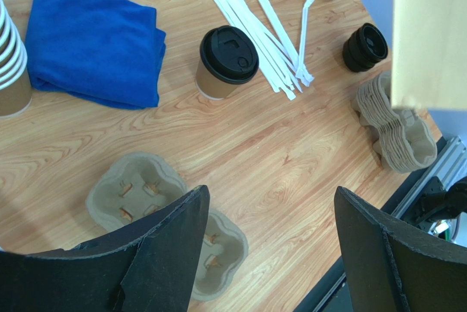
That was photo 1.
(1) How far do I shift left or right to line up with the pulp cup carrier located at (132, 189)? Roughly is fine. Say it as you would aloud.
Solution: Left by one hundred ninety-three millimetres.
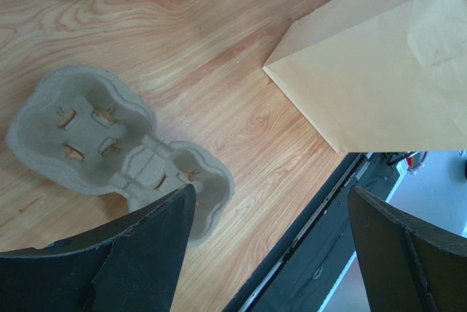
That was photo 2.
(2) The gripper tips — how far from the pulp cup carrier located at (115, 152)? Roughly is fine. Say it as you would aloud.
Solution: Two hundred sixteen millimetres.
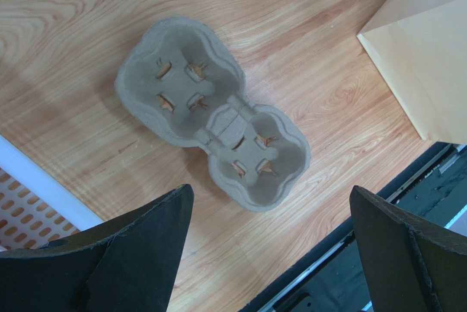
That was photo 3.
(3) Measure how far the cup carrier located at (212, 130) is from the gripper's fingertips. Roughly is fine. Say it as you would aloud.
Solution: One hundred forty-nine millimetres.
